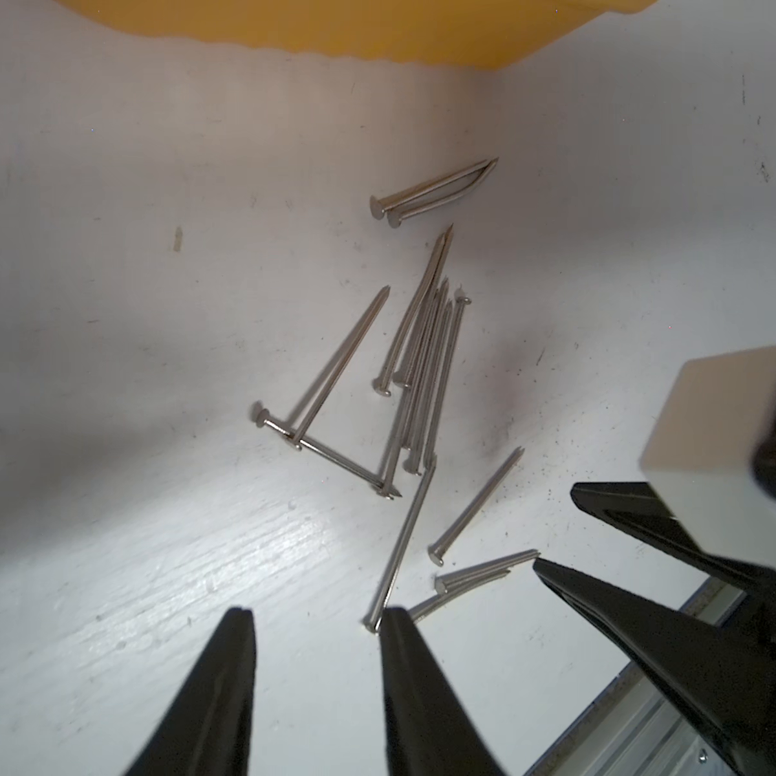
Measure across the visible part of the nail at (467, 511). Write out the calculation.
Physical size ≈ 6.0 cm
Endpoints: (432, 560), (503, 462)
Size in pixels = √((503 - 432)² + (560 - 462)²) = 121 px
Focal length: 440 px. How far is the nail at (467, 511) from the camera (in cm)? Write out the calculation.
Depth = focal length · physical size / size in pixels = 440 · 6.0 / 121 = 21.8 cm
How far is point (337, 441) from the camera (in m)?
0.17
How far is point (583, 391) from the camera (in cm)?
25.2
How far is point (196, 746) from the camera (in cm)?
6.0
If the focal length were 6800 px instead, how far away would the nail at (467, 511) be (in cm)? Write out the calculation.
Depth = focal length · physical size / size in pixels = 6800 · 6.0 / 121 = 337.2 cm
